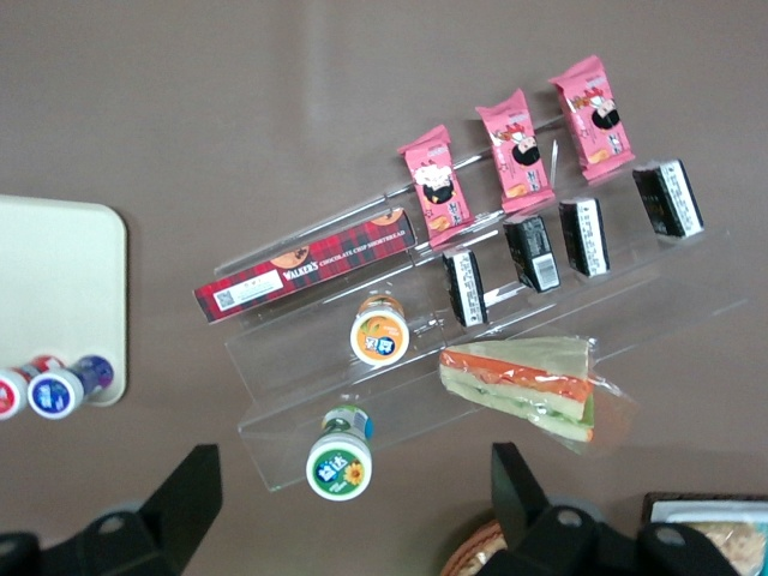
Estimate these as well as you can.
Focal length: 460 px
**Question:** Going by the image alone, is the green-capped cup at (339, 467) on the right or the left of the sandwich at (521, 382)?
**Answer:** left

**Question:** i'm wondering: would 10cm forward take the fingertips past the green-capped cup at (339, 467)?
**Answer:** no

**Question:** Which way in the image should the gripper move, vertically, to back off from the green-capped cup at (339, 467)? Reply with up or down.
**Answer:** up

